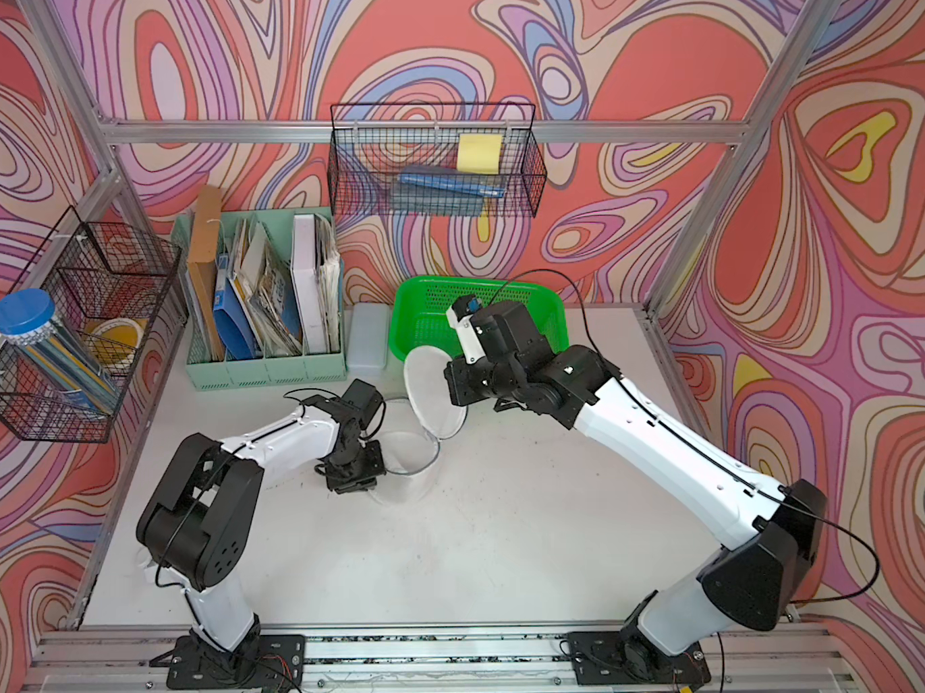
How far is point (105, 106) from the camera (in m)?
0.89
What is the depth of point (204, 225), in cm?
90.1
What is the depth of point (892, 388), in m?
0.66
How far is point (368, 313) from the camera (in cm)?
119.1
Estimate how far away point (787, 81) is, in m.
0.83
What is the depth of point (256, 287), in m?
0.95
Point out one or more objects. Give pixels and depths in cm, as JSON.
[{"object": "blue folder", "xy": [238, 337], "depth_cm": 97.3}, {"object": "blue pen pouch", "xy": [457, 185], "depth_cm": 90.4}, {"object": "blue lidded clear jar", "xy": [27, 319], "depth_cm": 57.8}, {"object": "aluminium base rail", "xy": [452, 680], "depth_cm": 74.1}, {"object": "yellow sticky note pad", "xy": [475, 154], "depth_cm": 90.6}, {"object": "yellow tape roll", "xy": [115, 343], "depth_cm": 71.4}]
